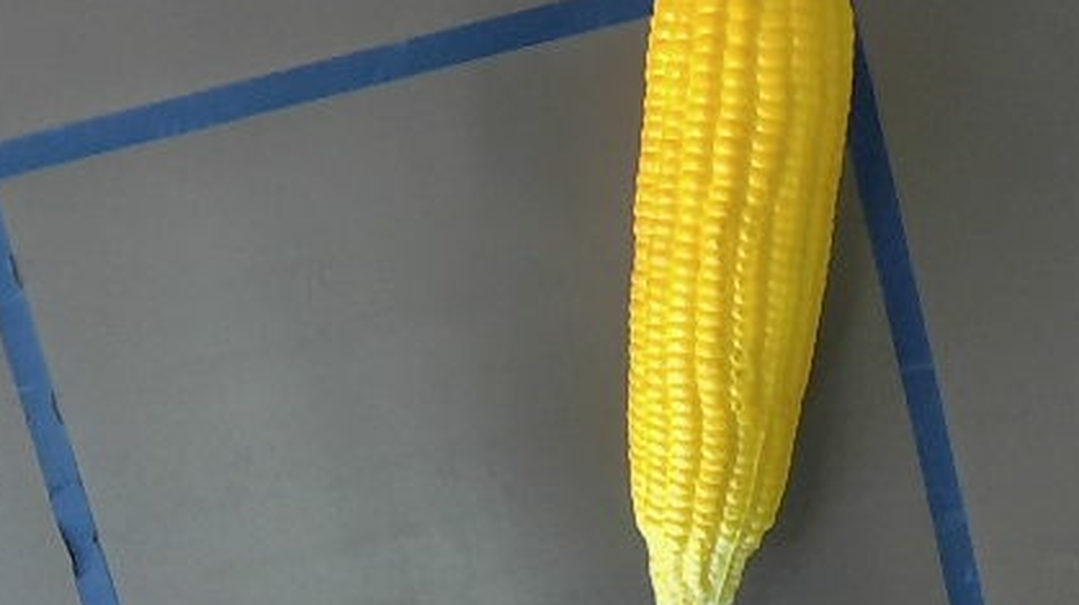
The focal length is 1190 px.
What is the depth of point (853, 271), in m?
0.332
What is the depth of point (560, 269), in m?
0.331
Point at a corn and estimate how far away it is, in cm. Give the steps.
Pixel: (750, 55)
Endpoints: (632, 285), (820, 301)
Size in the image = √((820 - 632)² + (301 - 285)²) = 189 px
Physical size ≈ 4.6 cm
Depth = focal length × physical size / size in the image = 1190 × 4.6 / 189 = 29.0 cm
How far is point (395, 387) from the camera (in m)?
0.333
